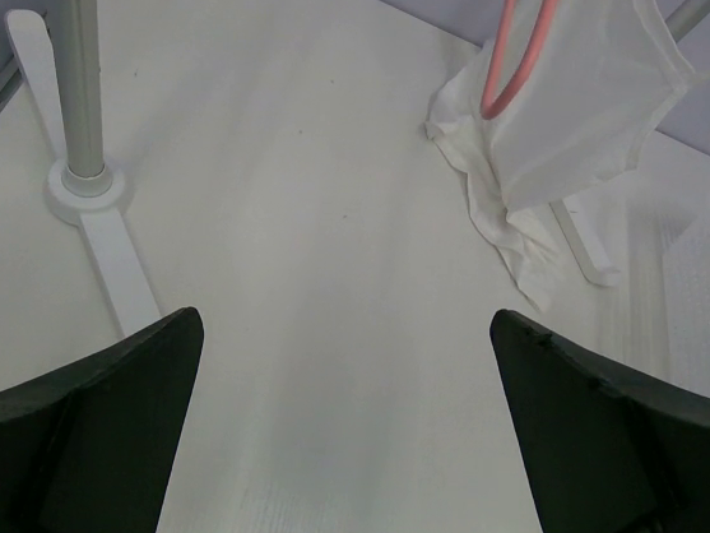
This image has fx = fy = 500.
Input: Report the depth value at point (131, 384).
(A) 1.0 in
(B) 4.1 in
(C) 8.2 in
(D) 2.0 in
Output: B
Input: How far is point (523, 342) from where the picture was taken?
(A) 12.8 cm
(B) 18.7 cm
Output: A
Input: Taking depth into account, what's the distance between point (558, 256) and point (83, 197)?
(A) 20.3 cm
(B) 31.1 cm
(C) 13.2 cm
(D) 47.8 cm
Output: D
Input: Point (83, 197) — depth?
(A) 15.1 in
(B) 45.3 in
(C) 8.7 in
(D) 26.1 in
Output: A
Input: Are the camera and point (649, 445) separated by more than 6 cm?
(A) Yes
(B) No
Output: A
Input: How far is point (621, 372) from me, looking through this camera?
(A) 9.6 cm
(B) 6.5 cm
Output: A
